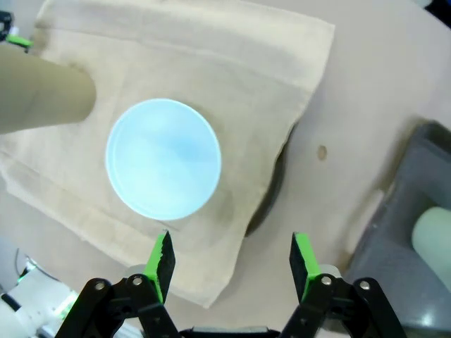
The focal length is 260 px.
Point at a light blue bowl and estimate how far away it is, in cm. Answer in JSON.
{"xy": [163, 158], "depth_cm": 23.1}
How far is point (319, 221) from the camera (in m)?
0.277
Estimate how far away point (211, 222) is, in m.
0.285
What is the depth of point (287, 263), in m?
0.291
